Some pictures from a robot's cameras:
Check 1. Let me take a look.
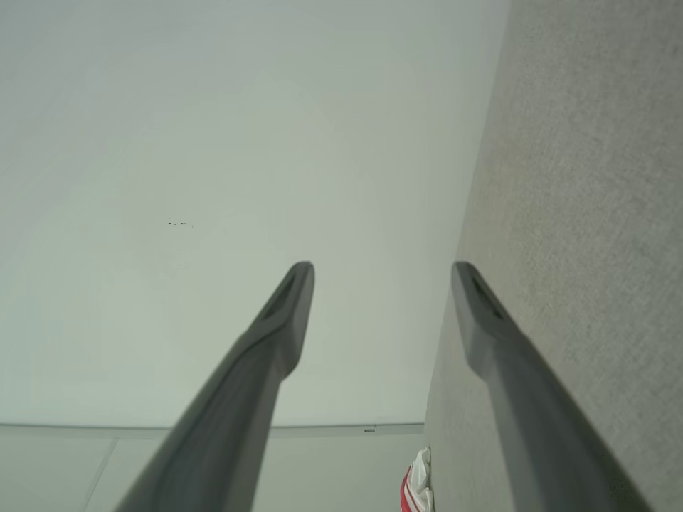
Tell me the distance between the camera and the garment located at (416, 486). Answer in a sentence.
The depth is 23.3 inches.
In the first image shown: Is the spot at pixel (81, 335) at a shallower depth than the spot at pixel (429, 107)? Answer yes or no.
No.
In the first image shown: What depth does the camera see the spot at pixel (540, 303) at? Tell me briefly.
Approximately 8.7 inches.
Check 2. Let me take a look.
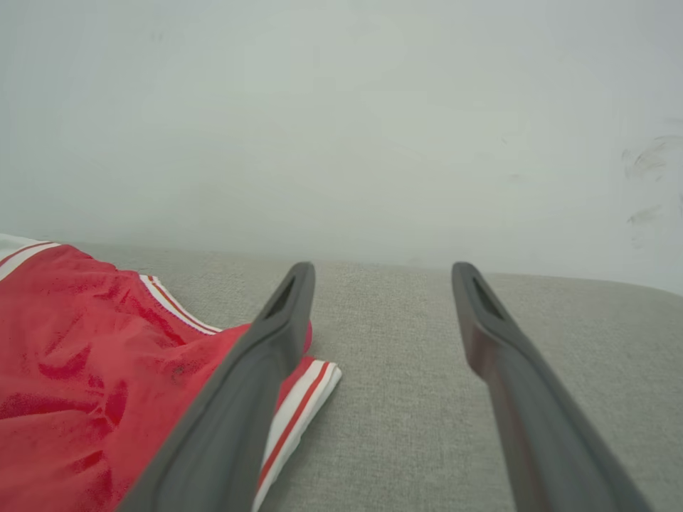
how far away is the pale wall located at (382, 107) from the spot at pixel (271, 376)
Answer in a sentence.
It's about 19.3 inches.
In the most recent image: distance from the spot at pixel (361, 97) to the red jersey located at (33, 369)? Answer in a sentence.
I'd say 18.2 inches.
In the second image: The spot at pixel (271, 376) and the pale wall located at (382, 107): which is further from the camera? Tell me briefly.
The pale wall located at (382, 107), by depth.
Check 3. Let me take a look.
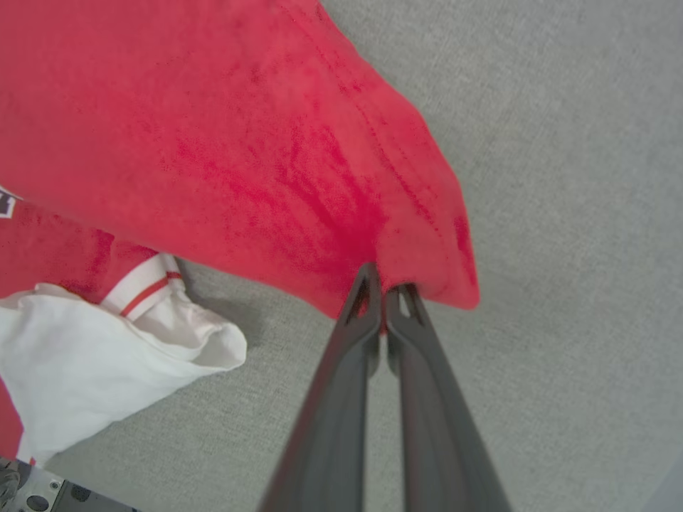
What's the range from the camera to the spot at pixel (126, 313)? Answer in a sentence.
I'd say 6.8 inches.
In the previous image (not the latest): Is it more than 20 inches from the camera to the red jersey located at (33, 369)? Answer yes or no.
No.
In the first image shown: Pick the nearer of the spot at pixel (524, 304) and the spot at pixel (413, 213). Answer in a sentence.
The spot at pixel (524, 304) is nearer.
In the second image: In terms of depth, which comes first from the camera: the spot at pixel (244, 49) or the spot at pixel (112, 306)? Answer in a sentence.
The closer one is the spot at pixel (112, 306).
